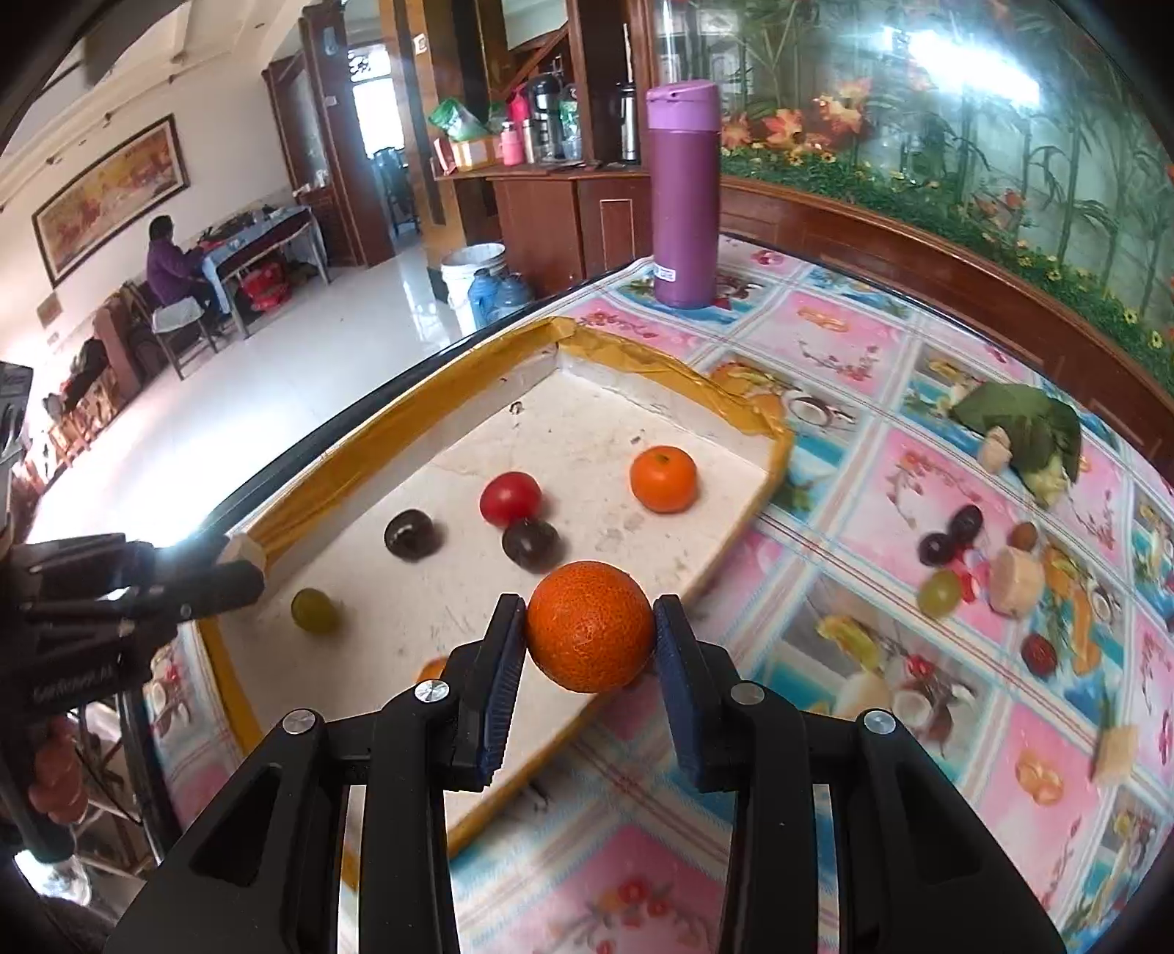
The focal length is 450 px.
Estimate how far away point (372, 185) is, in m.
2.679
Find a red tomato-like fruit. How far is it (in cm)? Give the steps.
Pixel: (511, 498)
Edge pixels: (480, 508), (539, 488)
Apparent size = √((539 - 480)² + (508 - 488)²) = 62 px
Physical size ≈ 3.2 cm
Depth = focal length · physical size / apparent size = 450 · 3.2 / 62 = 23.2 cm
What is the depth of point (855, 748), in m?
0.061
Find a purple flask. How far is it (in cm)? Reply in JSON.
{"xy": [682, 111], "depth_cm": 25.6}
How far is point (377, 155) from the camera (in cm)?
294.0
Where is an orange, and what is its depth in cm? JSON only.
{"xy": [588, 617], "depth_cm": 10.6}
